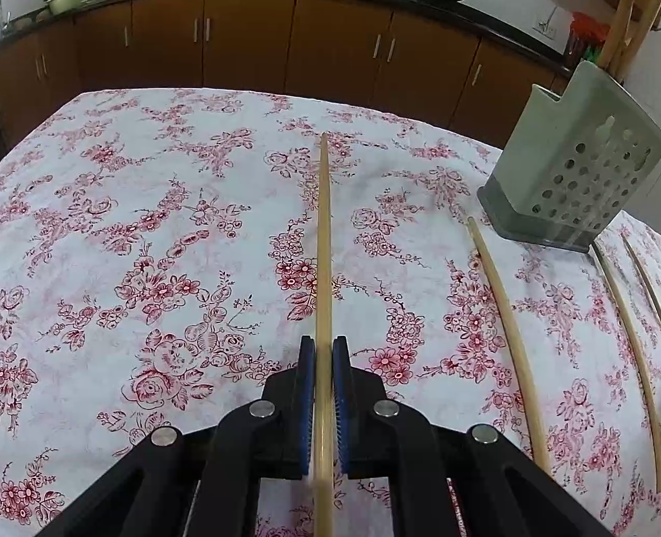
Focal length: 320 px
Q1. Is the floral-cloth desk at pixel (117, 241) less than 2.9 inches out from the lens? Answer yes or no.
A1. No

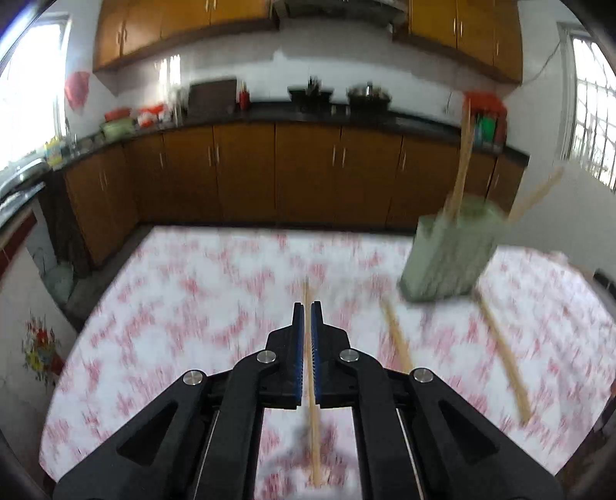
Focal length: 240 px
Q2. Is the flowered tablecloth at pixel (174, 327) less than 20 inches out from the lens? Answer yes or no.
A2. Yes

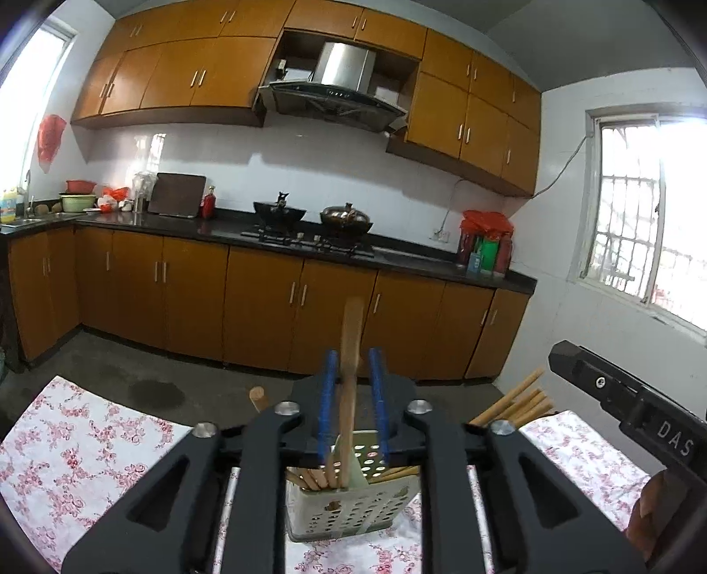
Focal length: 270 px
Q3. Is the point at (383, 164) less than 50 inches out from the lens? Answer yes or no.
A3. No

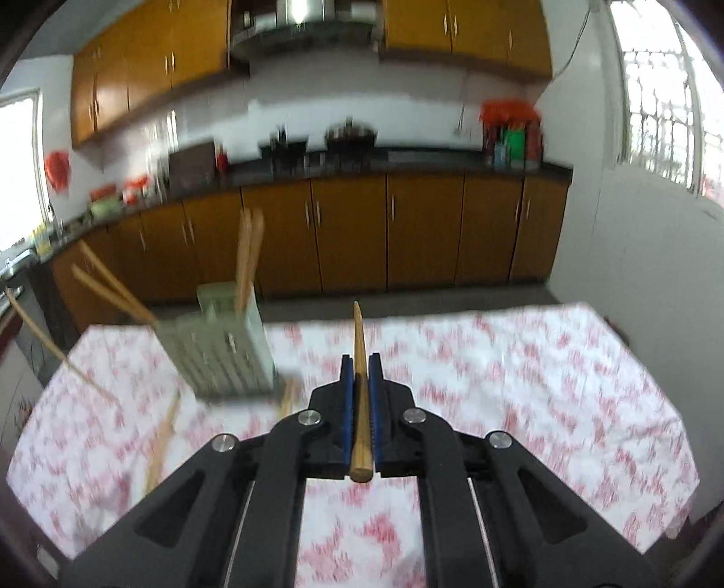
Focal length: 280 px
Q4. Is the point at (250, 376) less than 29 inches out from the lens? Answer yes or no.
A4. Yes

